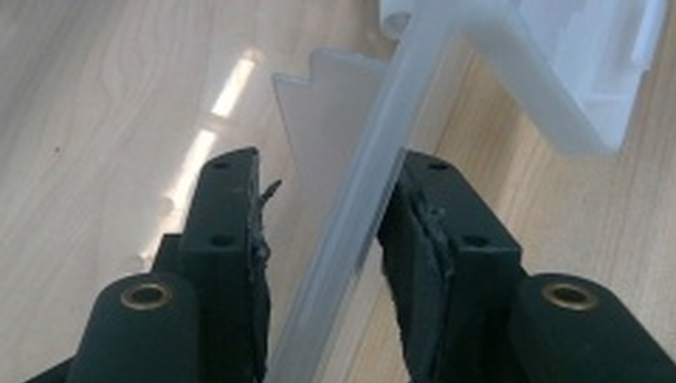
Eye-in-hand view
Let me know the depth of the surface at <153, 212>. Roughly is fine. 19 cm
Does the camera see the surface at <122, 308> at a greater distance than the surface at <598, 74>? No
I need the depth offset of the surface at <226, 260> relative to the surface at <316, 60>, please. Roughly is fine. -13 cm
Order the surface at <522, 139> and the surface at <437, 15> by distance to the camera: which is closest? The surface at <437, 15>
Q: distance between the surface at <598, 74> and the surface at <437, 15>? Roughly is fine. 5 cm
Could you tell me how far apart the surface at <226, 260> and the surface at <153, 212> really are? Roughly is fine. 12 cm
